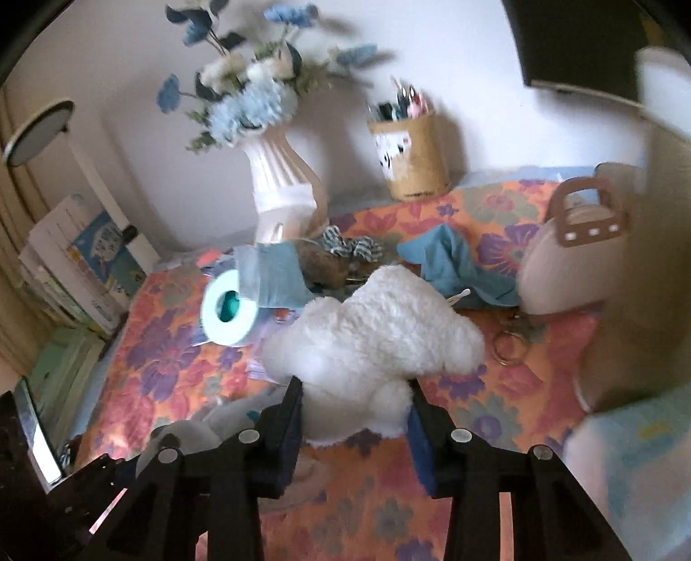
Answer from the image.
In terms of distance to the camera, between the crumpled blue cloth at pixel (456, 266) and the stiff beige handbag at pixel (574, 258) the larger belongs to the crumpled blue cloth.
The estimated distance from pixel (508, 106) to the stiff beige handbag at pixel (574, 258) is 13.2 inches.
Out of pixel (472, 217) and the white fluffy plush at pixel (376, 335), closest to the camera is the white fluffy plush at pixel (376, 335).
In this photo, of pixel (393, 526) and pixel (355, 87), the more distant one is pixel (355, 87).
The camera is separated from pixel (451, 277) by 8.4 inches.
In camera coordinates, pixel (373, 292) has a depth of 4.8 inches.
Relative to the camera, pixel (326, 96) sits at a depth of 13.7 inches.
